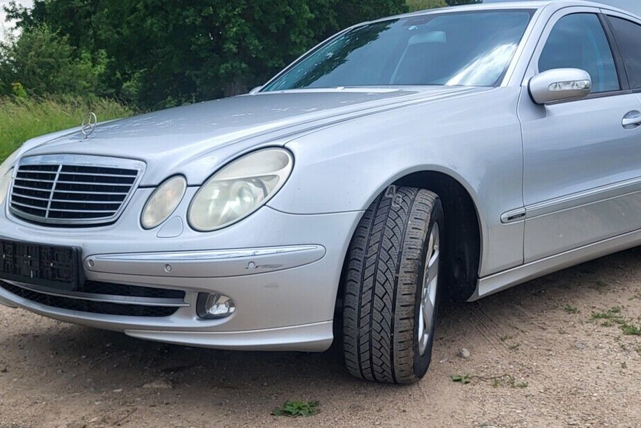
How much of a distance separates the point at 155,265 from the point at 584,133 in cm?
222

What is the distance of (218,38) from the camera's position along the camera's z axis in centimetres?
2575

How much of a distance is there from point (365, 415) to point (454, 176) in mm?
979

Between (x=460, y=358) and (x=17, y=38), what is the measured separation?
55127 millimetres

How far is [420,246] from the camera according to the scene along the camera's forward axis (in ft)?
10.1

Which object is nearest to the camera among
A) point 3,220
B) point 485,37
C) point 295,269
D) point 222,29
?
point 295,269

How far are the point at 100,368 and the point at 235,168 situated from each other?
1150 millimetres

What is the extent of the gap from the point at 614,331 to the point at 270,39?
864 inches

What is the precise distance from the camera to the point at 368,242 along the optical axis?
120 inches

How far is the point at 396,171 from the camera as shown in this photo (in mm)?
3160

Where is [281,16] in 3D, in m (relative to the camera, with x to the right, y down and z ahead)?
(-1.07, -5.40, 24.21)

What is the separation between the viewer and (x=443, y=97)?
11.8ft

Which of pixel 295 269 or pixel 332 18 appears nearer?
pixel 295 269

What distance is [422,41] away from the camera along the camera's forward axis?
14.6 feet

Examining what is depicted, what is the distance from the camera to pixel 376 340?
3.08m

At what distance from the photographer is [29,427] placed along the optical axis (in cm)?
303

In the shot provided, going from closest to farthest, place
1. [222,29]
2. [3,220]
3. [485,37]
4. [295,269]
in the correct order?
[295,269], [3,220], [485,37], [222,29]

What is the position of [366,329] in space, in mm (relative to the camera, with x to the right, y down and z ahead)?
(162, 402, 3071)

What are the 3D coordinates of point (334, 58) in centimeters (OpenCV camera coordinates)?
(8, -86, 485)

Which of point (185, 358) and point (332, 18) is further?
point (332, 18)

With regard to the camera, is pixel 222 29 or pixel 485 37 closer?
pixel 485 37

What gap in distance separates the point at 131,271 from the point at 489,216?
1450mm

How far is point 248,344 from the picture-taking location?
9.77 ft
